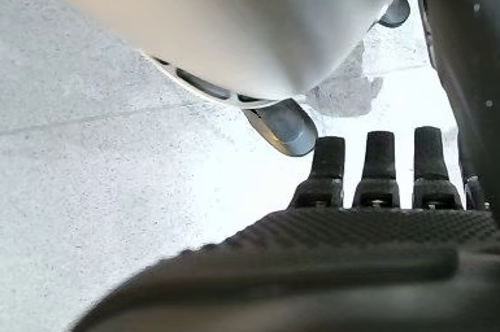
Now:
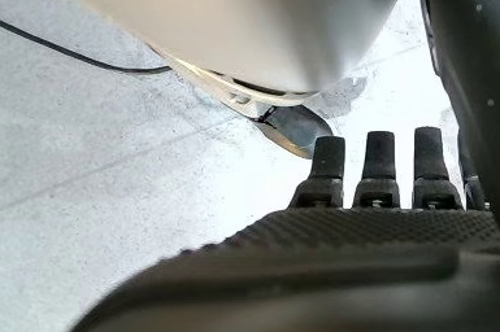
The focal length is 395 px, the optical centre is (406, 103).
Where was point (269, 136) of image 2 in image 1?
[253, 124]
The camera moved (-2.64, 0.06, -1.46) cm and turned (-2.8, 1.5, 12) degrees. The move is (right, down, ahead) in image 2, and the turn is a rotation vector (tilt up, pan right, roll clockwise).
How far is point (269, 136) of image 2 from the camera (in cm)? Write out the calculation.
In image 1: (253, 124)
Lens distortion: small
Without the rotation = (253, 124) rotated by (2.8, -1.5, -12) degrees = (247, 138)
Shift in x = 247 - 269 = -22 px
Pixels from centre = 247 - 406 = -159 px
Depth = (focal length * move right - pixels from centre * move ahead) / shift = (395 * (-2.64) - (-159) * (-1.46)) / (-22) = (-1042.8 - 232.14) / (-22) = -1274.94 / (-22) = 58.0 cm
